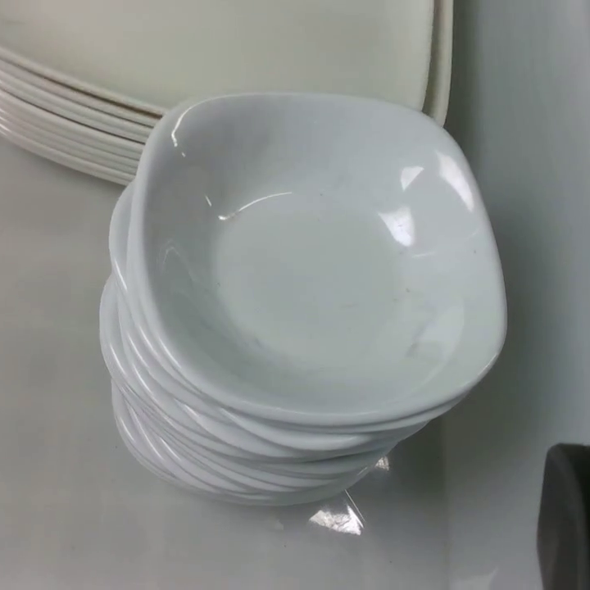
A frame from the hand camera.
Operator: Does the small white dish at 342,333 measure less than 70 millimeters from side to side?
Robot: Nope
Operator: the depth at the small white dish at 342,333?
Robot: Roughly 25.9 centimeters.
